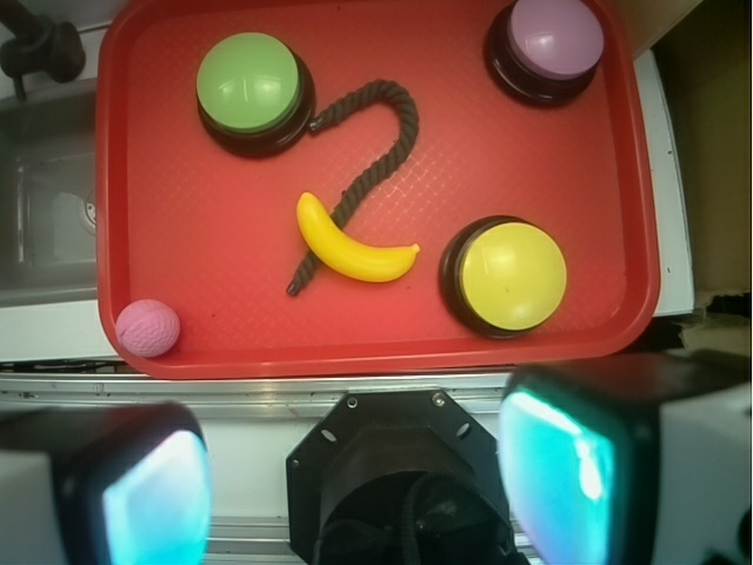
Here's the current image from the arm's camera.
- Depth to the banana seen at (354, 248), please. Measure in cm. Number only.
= 25.9
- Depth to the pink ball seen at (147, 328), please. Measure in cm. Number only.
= 24.8
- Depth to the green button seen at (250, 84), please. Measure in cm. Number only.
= 25.2
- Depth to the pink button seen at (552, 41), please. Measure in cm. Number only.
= 25.8
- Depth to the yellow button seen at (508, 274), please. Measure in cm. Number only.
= 24.9
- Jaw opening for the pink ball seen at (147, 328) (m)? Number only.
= 0.039
